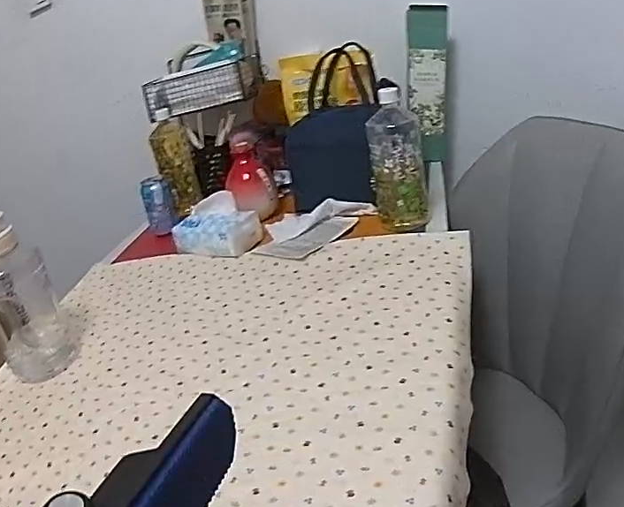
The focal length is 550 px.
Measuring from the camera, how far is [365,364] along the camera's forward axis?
0.60 metres

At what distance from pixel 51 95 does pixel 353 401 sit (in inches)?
53.16

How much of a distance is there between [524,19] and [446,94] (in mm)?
253

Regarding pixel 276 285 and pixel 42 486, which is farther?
pixel 276 285

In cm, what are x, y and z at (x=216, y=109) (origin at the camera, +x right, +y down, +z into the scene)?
(-22.9, -32.1, 120.6)

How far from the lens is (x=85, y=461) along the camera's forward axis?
544 mm

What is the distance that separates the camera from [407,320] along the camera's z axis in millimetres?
662

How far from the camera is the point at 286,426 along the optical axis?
0.54 m

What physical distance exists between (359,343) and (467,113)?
0.77 metres

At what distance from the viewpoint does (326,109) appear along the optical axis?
999 mm

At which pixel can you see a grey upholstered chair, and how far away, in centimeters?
[562,288], 79.8 centimeters

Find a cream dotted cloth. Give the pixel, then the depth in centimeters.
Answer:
(306, 394), 58.0 centimeters

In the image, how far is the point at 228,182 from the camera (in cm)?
104.0

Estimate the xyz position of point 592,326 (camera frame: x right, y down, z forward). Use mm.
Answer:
(391, 107, 689)

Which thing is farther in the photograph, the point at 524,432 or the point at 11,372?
the point at 524,432

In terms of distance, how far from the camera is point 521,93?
3.763 ft

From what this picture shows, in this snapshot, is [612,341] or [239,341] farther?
[239,341]

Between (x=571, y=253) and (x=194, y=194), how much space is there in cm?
79.3

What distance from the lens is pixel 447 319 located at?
64.9 centimetres
